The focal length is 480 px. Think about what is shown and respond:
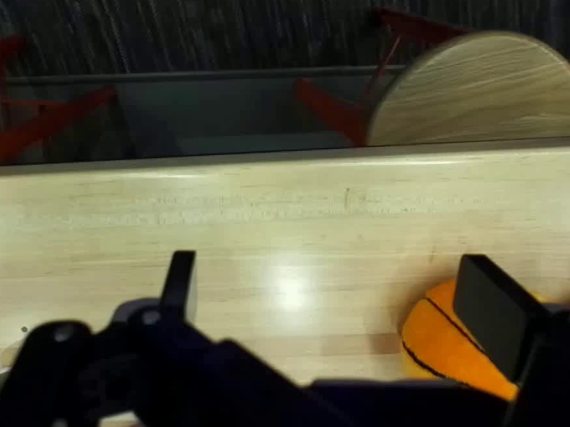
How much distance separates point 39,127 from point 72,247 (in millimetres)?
675

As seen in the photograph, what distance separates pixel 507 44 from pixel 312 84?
723 millimetres

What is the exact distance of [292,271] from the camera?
1.525ft

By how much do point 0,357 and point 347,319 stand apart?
0.358 meters

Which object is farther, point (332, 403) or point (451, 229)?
point (451, 229)

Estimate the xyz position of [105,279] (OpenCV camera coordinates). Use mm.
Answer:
(-174, 64, 446)

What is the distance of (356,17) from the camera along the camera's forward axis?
54.83 inches

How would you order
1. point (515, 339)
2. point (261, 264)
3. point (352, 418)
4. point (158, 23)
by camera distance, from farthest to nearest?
point (158, 23) → point (261, 264) → point (515, 339) → point (352, 418)

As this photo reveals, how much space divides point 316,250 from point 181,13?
1116 mm

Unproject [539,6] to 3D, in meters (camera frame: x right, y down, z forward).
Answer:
(0.716, -0.588, 1.430)

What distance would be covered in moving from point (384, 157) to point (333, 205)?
6.1 cm

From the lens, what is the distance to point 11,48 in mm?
1270

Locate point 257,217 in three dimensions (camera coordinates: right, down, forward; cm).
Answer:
(-2.6, 0.4, 44.2)

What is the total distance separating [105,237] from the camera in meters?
0.433

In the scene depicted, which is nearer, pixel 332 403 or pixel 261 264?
pixel 332 403

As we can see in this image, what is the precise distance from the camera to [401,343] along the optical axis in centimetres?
46.3

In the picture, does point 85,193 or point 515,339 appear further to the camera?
point 85,193

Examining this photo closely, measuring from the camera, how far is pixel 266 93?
4.754ft

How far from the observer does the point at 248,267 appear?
18.08 inches

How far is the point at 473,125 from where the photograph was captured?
0.798 metres

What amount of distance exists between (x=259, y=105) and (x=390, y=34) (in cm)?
42.5

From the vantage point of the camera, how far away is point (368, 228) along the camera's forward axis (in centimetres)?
45.6

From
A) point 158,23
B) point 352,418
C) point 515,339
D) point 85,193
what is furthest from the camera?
point 158,23
